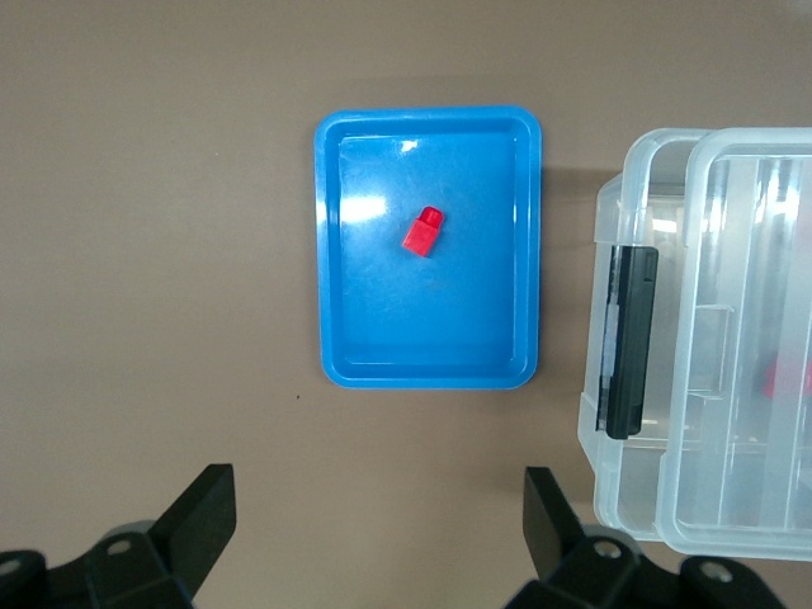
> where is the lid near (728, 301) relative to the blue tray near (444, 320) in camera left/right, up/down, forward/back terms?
right by 25.2 cm, up by 2.1 cm, back by 17.1 cm
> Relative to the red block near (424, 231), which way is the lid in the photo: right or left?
right
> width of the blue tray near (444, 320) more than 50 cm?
nope
